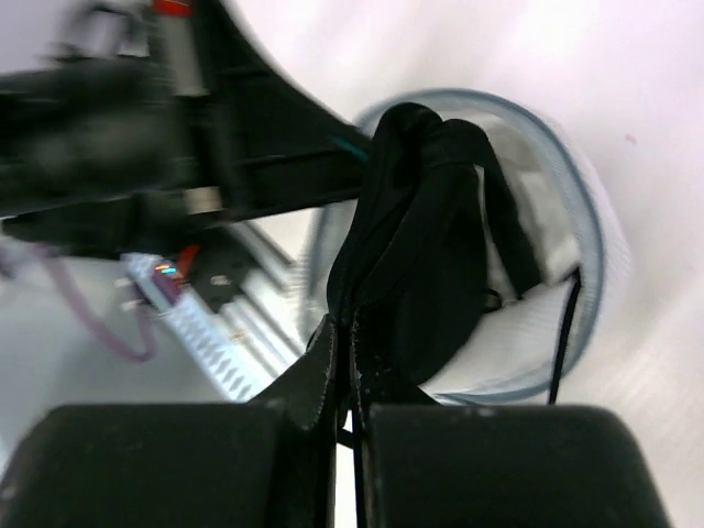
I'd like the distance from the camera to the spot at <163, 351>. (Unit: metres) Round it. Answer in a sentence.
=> The spot at <163, 351> appears at a camera distance of 0.44 metres.
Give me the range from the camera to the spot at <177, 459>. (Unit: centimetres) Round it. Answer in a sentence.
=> The camera sees the spot at <177, 459> at a depth of 3 centimetres.
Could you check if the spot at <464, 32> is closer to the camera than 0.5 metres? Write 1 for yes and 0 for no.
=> 1
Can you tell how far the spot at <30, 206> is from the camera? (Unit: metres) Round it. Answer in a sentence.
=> From the viewpoint of this photo, the spot at <30, 206> is 0.18 metres away.
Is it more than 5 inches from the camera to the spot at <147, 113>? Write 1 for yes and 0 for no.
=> 1
